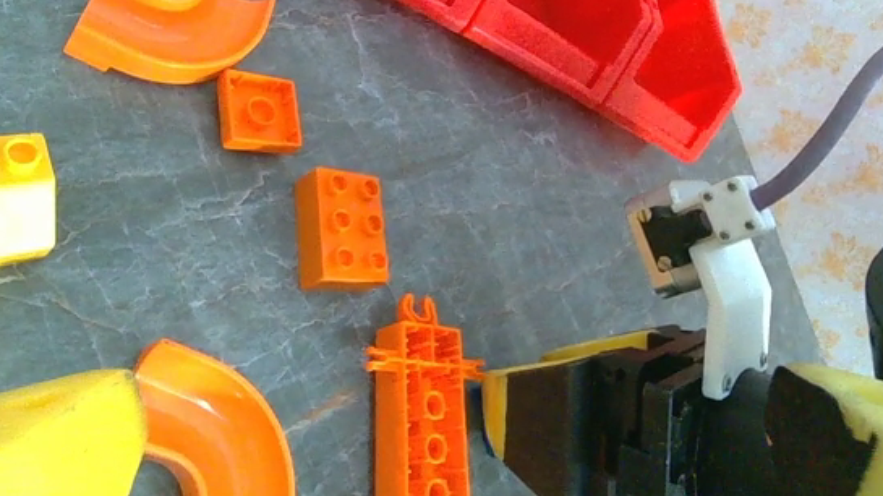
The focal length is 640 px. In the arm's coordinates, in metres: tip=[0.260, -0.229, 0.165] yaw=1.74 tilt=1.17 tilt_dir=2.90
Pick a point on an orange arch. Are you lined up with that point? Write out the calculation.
Orange arch: pixel (217, 448)
Where the gripper would land, going straight down: (108, 476)
Offset right in the picture ≈ 0.028 m
Offset up in the picture ≈ 0.009 m
Picture right, in the arm's axes = (cos(yaw), sin(yaw)) = (cos(1.74), sin(1.74)) = (-0.168, 0.986)
Picture up, in the arm's axes = (-sin(yaw), cos(yaw)) = (-0.986, -0.168)
Move = offset right × picture right + offset up × picture up = 0.028 × (-0.168, 0.986) + 0.009 × (-0.986, -0.168) = (-0.014, 0.026) m
Goal = tip + move = (0.260, -0.229) + (-0.014, 0.026) = (0.246, -0.203) m
Distance to move = √((-0.014)² + 0.026²) = 0.030 m
Lined up (within 0.02 m)? 0.030 ≥ 0.02, so no
